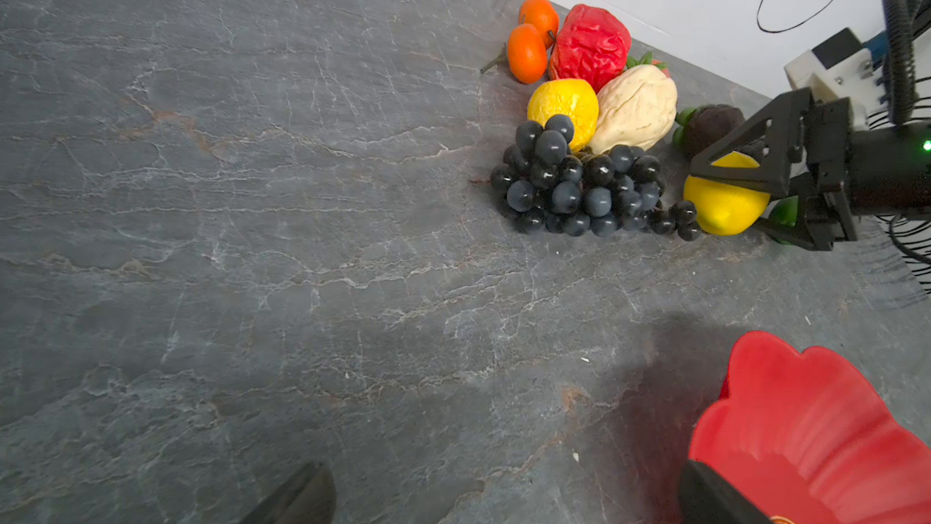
If the fruit bowl at pixel (802, 438) swapped spots with whatever lies at the centre of the frame, would the centre item head right or left?
A: right B: left
A
The fruit bowl at pixel (802, 438) lands on which side, left or right, if the image is flipped top-to-bottom?
A: right B: left
A
